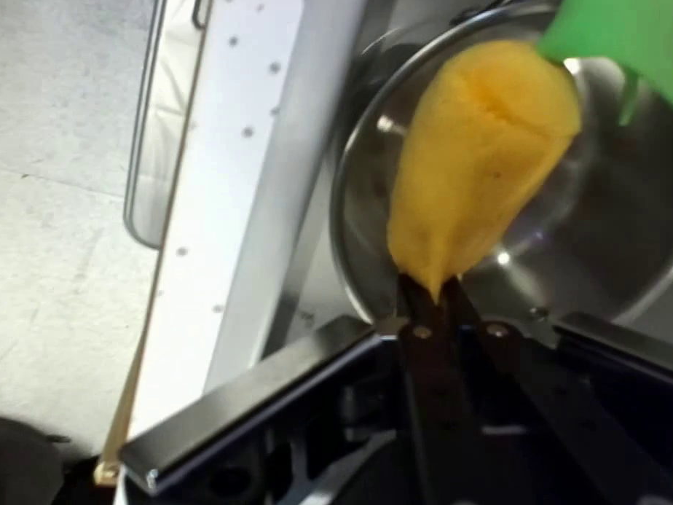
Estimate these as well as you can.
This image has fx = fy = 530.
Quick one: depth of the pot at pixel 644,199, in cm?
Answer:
approx. 20.9 cm
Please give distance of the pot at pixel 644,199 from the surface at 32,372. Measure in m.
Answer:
approx. 0.932 m
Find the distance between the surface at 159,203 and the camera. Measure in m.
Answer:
approx. 0.298 m
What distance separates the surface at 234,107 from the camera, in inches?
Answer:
approx. 5.6 in
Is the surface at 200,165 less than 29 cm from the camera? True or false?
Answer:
true
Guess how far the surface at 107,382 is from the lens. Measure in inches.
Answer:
approx. 35.4 in
